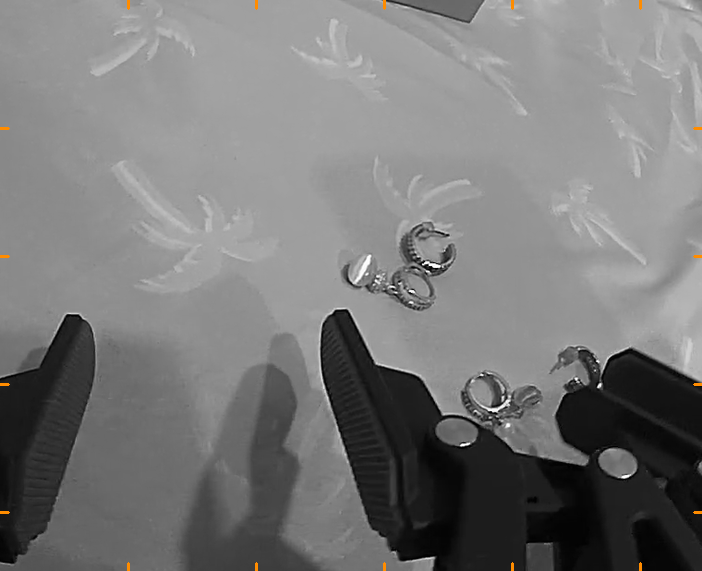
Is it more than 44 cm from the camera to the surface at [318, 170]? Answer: No
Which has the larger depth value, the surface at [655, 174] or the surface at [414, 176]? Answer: surface at [655, 174]
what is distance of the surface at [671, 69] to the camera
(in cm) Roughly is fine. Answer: 40
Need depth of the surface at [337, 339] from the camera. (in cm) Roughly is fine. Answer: 12
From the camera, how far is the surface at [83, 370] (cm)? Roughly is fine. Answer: 10
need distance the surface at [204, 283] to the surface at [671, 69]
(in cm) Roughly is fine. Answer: 44
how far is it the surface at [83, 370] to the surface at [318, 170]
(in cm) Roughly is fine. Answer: 11
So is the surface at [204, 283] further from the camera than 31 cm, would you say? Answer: No
